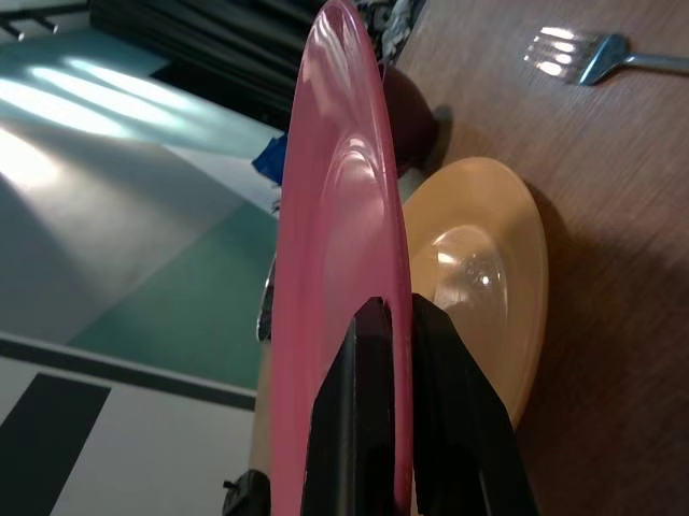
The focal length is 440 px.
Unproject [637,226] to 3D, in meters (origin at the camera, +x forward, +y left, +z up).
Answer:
(0.156, -0.105, 0.010)

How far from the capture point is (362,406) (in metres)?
0.068

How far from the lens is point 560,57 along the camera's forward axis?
23.6 centimetres

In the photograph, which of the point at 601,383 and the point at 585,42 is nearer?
the point at 601,383

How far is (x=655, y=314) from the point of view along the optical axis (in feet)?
0.458

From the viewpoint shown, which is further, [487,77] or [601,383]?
[487,77]

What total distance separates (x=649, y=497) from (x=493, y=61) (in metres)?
0.292

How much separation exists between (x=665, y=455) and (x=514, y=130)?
188 millimetres

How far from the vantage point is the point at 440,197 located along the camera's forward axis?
11.29 inches

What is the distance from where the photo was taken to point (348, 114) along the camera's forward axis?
172mm

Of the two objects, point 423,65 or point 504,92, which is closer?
point 504,92

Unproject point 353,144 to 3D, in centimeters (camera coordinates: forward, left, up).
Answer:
(17.4, -0.3, 4.3)

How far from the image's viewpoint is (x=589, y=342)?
0.522ft

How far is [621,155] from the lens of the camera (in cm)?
17.4

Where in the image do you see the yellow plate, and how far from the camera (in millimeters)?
(484, 270), 229 millimeters

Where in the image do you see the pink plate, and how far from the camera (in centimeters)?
(335,270), 19.0 centimeters

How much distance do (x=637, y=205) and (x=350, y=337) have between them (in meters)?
0.134

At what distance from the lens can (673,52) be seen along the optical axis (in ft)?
0.553

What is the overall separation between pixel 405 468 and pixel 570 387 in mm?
123
